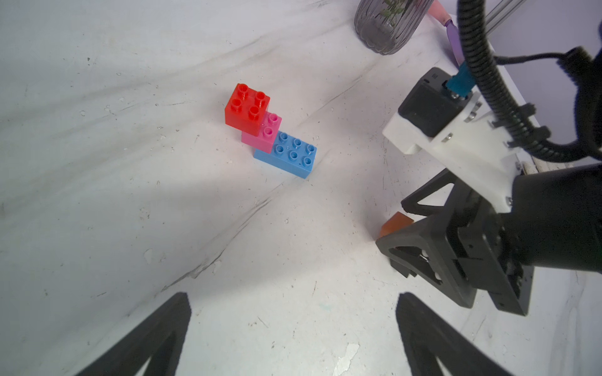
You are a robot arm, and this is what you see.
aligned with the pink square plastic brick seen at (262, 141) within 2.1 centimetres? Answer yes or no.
No.
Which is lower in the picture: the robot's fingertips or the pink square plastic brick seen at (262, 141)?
The robot's fingertips.
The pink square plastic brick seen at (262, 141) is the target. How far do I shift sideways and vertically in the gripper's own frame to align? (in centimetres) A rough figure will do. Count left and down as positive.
(3, -3)
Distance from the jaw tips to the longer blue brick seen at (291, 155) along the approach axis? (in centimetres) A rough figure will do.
15
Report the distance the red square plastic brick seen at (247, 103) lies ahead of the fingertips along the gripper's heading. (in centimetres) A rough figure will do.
14
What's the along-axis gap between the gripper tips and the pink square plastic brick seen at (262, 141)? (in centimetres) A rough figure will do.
14
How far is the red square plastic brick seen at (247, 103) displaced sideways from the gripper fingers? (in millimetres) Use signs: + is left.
43
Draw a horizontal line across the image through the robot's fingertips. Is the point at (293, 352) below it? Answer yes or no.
Yes.
